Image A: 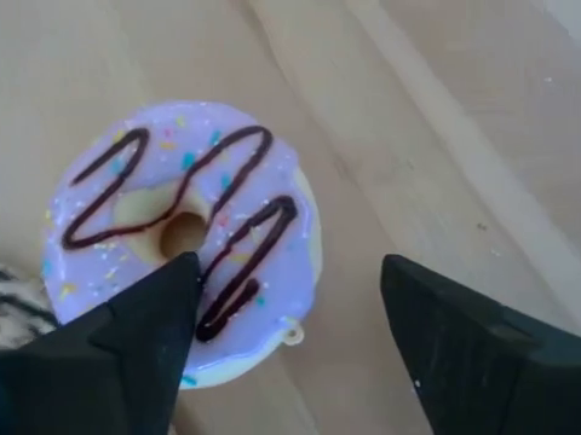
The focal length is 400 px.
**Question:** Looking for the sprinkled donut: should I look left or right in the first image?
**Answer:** left

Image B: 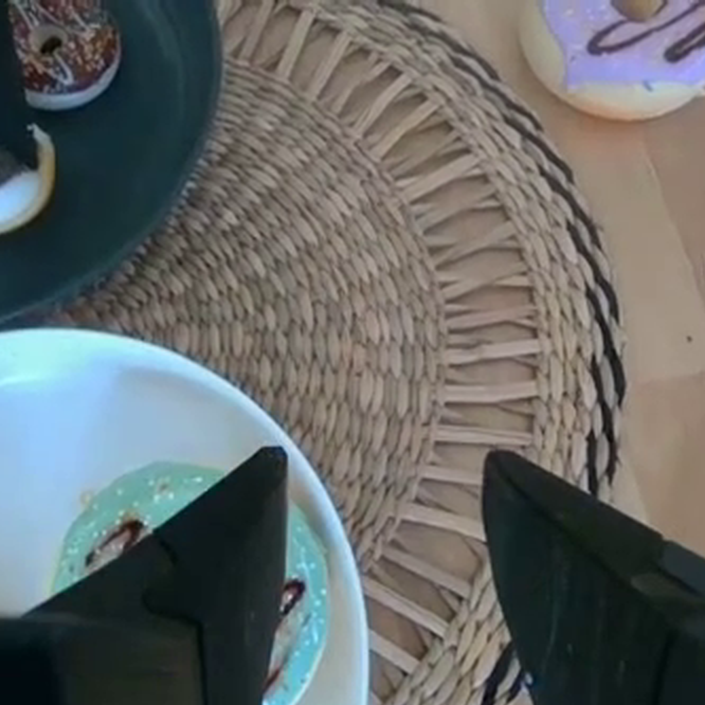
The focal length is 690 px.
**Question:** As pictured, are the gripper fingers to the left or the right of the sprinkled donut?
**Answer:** left

